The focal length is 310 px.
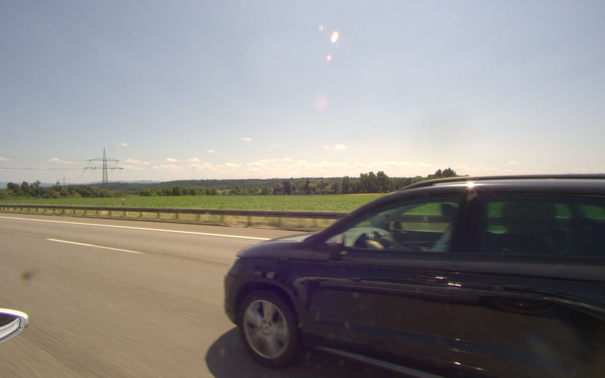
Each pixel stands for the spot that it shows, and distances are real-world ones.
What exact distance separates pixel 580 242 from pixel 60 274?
7.77 meters

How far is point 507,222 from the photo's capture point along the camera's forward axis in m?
1.95

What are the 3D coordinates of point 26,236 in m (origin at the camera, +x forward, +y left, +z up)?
(11.78, 10.50, -1.75)

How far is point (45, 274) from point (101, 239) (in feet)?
17.9

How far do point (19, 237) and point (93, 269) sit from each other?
8298 mm

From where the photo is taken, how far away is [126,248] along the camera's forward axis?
9132 mm

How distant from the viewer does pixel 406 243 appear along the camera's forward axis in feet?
8.84

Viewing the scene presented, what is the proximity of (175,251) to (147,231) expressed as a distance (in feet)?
20.4

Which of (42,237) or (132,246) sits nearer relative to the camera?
(132,246)

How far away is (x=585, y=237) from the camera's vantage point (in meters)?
1.94

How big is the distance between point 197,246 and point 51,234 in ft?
25.0

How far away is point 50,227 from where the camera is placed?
51.2 feet

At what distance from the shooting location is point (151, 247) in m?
9.19

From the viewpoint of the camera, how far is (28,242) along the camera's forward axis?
1023 cm

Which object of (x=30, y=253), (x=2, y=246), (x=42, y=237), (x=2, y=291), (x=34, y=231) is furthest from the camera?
(x=34, y=231)

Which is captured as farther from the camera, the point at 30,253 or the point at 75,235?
the point at 75,235

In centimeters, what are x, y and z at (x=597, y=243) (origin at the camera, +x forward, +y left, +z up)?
(187, -179, -32)

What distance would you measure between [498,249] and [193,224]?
1576 cm

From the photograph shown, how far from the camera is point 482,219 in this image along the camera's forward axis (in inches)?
80.4

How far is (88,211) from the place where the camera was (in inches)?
1027

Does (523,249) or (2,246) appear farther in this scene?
(2,246)

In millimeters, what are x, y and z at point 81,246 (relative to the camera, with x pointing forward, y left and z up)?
(9481, 6777, -1689)

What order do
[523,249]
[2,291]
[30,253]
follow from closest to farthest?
[523,249] < [2,291] < [30,253]
